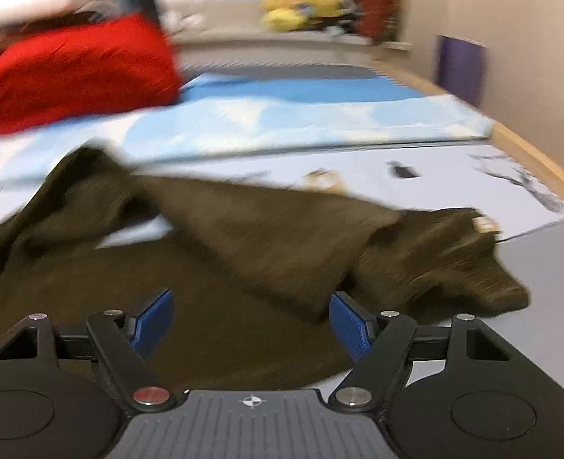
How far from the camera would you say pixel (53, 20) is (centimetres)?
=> Its depth is about 71.1 cm.
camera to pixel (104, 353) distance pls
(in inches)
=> Approximately 2.7 in.
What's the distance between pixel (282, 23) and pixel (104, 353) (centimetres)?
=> It comes to 155.6 cm.
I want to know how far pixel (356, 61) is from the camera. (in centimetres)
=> Approximately 137.3 cm.
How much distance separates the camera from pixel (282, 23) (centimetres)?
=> Somewhere near 131.5 cm.
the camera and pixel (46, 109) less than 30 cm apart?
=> no
